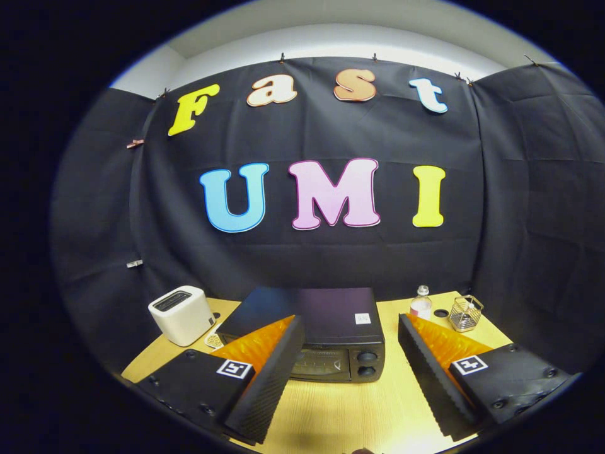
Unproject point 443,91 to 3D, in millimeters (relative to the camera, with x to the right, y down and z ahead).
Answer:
(761, -966, 747)

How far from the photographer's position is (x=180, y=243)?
0.918 meters

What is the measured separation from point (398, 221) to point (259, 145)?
74.6 centimetres

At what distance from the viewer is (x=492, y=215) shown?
0.739m

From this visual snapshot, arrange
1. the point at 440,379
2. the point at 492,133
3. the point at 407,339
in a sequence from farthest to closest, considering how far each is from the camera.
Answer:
1. the point at 492,133
2. the point at 407,339
3. the point at 440,379

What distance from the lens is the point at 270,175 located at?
2.868 ft

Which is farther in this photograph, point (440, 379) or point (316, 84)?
point (316, 84)

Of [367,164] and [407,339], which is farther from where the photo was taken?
[367,164]

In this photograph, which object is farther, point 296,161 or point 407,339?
point 296,161

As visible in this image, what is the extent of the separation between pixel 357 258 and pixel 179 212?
2.960 ft

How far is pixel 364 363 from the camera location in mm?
302

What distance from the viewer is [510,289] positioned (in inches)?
23.13

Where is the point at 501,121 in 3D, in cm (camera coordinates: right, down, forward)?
(103.3, -72.3, 57.0)

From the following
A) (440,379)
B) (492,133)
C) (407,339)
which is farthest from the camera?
(492,133)

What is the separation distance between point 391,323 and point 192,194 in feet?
3.423

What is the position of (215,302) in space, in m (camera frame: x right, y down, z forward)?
(-0.418, 0.381, 0.829)

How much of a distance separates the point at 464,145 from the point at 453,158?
14.7 centimetres

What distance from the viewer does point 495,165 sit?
68.7cm

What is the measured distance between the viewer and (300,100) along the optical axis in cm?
81.8

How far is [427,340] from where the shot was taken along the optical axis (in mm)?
86

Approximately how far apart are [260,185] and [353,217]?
1.445ft

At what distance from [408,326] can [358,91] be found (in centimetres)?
113.5

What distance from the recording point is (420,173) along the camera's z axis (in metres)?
0.825
